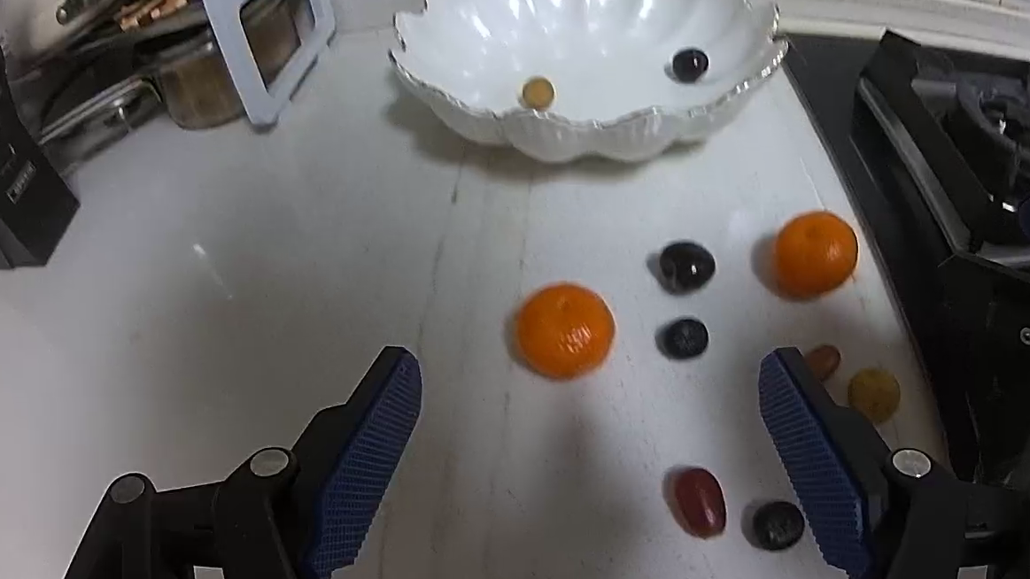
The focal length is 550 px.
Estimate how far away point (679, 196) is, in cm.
33.5
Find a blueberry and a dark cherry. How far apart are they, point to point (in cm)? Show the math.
Blueberry: at (779, 525), depth ≈ 18.2 cm
Dark cherry: at (685, 266), depth ≈ 27.1 cm
Offset across the image ≈ 10.2 cm
Depth offset = 27.1 - 18.2 = 8.9 cm
Straight-line distance = sqrt(offset across the image^2 + depth offset^2) = sqrt(10.2^2 + 8.9^2) = 13.5 cm
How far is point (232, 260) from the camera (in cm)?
30.4
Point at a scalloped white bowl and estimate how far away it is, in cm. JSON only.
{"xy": [602, 26], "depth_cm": 47.2}
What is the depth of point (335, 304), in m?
0.282
